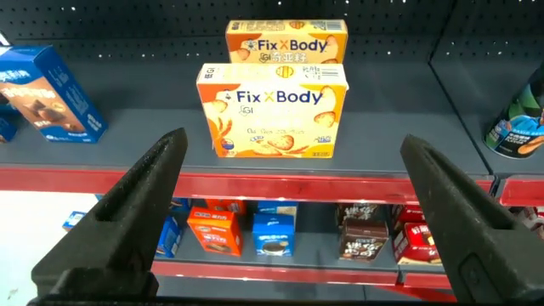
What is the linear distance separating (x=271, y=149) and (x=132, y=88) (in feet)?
1.115

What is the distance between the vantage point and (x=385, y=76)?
55.6 cm

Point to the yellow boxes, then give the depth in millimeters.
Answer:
(272,110), 354 millimeters

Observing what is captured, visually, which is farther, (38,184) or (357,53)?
(357,53)

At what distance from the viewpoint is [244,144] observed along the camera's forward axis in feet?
1.333

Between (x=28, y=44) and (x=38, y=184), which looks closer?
(x=38, y=184)

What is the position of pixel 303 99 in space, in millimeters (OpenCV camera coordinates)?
(39, -70, 337)

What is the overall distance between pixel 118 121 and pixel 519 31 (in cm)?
75.6

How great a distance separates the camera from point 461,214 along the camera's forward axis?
0.088 meters

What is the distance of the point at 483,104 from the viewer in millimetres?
492

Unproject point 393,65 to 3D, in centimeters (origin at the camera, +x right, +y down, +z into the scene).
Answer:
(25.1, -18.8, 57.9)

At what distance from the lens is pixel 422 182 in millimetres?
109

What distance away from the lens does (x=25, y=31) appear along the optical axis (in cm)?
59.7

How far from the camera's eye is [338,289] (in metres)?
1.060

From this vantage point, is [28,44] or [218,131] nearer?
[218,131]

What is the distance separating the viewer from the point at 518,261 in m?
0.072

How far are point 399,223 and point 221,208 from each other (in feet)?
1.549

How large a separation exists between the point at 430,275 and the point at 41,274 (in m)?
0.835
